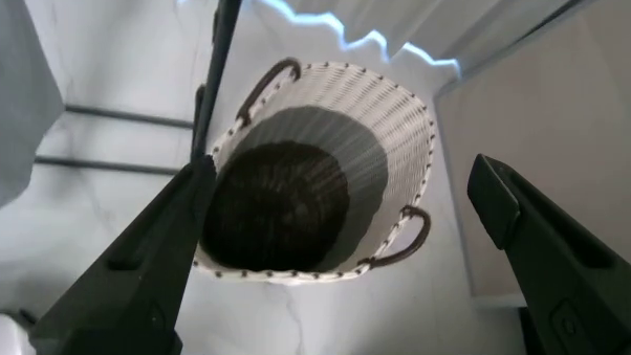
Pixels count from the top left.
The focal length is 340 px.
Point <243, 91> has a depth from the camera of 42 inches.
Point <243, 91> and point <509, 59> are 35 inches apart.
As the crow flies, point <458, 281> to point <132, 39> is 50 inches.
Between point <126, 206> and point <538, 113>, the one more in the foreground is point <126, 206>.
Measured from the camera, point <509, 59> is 45 inches away.
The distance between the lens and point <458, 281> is 44 inches.
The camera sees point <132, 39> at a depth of 39 inches.
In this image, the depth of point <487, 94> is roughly 47 inches.
